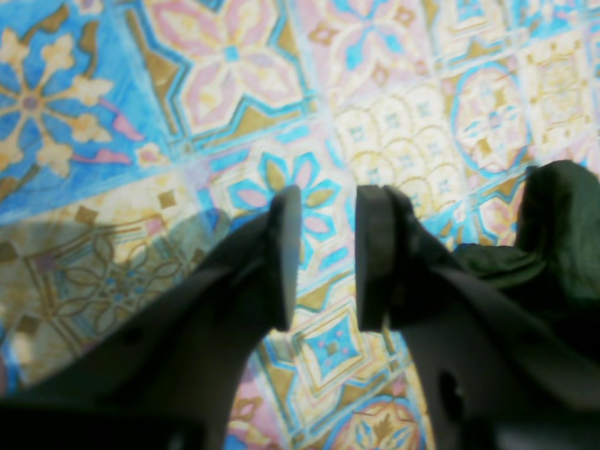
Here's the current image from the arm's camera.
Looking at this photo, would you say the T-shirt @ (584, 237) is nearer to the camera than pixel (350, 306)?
nope
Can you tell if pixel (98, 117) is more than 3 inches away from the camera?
yep
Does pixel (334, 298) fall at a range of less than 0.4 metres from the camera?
yep
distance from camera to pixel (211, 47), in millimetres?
183
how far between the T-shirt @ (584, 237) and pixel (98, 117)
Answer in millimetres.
343
